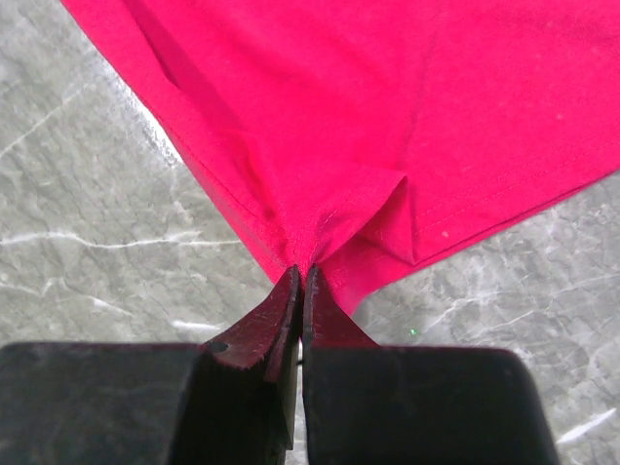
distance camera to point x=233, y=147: 17.8 centimetres
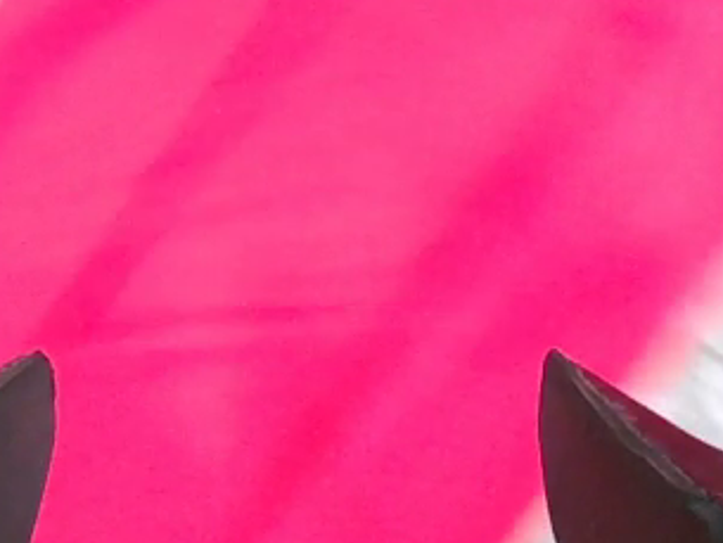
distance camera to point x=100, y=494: 30.6 centimetres
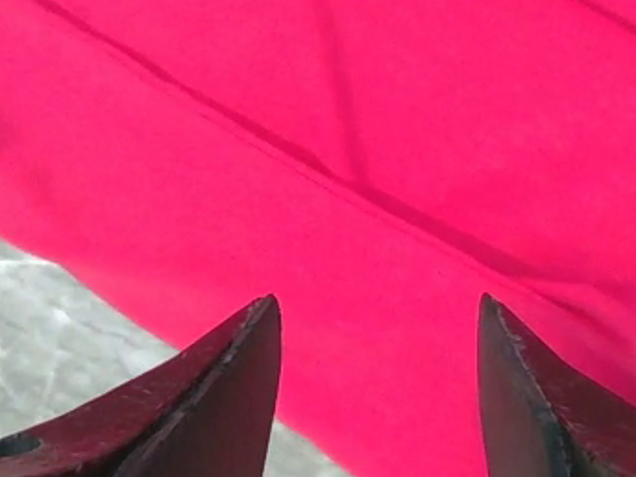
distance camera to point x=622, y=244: 21.2 centimetres
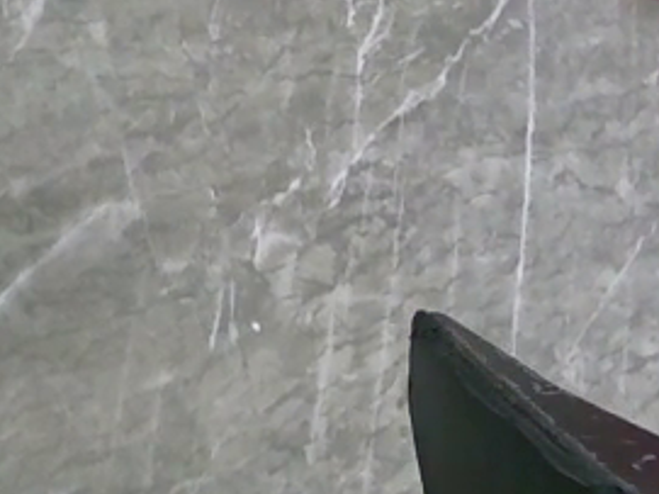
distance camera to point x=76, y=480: 33.9 centimetres
